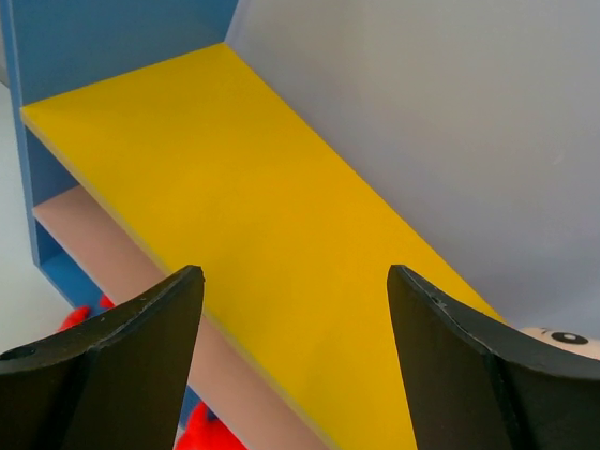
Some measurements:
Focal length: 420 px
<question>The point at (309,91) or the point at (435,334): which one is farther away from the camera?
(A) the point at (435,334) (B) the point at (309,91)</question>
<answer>B</answer>
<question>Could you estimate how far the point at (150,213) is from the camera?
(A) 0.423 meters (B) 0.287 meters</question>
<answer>B</answer>
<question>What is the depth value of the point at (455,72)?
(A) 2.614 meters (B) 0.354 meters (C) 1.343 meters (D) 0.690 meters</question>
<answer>B</answer>
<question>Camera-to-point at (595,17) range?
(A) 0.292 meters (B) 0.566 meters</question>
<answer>A</answer>
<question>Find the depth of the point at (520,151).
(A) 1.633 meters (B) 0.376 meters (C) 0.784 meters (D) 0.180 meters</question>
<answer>B</answer>
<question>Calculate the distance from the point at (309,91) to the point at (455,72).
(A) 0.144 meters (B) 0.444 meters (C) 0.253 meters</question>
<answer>A</answer>
